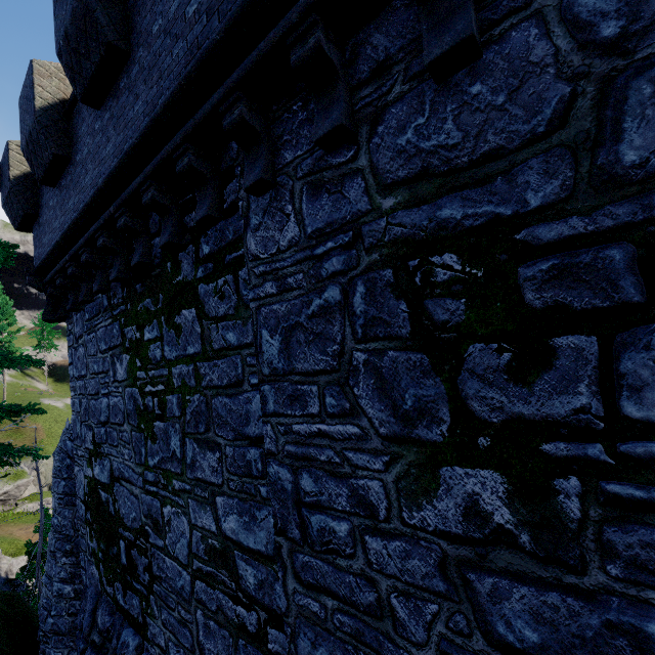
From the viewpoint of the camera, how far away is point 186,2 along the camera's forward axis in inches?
138

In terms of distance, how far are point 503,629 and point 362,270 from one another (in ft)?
8.65

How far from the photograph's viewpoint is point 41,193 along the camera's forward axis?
802cm

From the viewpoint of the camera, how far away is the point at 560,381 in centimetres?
189

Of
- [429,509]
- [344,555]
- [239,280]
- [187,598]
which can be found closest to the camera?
[429,509]

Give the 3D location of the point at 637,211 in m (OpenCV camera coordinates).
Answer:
(1.59, -0.59, 1.68)

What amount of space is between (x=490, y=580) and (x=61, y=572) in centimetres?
1119

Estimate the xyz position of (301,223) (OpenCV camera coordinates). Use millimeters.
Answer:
(-253, -1007, 3176)

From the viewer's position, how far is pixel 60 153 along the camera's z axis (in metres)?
6.21

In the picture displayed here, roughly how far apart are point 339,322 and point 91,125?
5937mm

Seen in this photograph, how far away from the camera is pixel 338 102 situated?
2680 mm

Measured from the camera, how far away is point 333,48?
2.66 metres

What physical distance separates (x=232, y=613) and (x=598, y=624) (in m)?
3.93

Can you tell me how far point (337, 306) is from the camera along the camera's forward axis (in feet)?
9.56

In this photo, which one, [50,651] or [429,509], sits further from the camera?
[50,651]

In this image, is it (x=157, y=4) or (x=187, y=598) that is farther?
(x=187, y=598)

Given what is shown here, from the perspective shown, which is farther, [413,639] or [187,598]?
[187,598]

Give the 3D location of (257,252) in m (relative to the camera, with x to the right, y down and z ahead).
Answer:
(-0.77, -0.83, 3.60)

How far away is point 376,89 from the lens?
2.63m

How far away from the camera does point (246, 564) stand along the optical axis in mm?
3828

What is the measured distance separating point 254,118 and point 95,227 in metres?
4.13

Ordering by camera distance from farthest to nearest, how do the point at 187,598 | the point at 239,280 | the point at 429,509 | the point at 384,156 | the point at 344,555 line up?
the point at 187,598, the point at 239,280, the point at 344,555, the point at 384,156, the point at 429,509

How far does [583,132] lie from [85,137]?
23.9 ft
